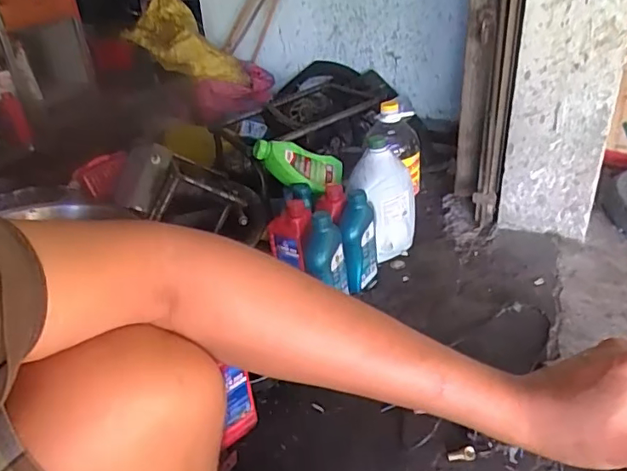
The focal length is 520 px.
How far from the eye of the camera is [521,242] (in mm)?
1325

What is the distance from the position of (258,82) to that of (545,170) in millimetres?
1114

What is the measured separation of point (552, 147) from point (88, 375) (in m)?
1.21

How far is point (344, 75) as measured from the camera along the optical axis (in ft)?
6.37

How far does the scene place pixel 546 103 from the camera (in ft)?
3.89

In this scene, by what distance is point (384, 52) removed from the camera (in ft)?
6.18

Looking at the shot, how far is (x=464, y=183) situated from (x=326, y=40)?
842 mm

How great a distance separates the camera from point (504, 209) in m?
1.36

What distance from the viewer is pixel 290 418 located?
926 mm

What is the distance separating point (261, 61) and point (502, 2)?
109.0 cm

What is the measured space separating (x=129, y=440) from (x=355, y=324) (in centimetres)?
16.6

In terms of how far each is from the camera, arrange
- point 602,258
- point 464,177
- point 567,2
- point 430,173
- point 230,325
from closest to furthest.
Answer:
point 230,325 < point 567,2 < point 602,258 < point 464,177 < point 430,173

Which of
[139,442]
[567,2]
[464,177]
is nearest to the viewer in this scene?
[139,442]

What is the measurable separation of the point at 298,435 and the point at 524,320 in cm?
52.5

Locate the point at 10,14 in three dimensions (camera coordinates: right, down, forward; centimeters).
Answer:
(-119.3, -86.9, 203.7)

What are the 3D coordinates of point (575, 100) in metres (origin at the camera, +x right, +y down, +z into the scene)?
(0.590, -0.305, 1.156)

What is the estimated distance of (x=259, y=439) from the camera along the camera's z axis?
0.91 metres

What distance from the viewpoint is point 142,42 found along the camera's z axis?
5.740 ft

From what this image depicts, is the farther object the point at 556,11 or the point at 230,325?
the point at 556,11

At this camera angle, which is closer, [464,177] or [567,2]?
[567,2]

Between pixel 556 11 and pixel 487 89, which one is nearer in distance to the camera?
pixel 556 11

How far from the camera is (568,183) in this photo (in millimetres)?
1254

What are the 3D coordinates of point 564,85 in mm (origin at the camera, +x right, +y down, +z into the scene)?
(563, -336, 1151)
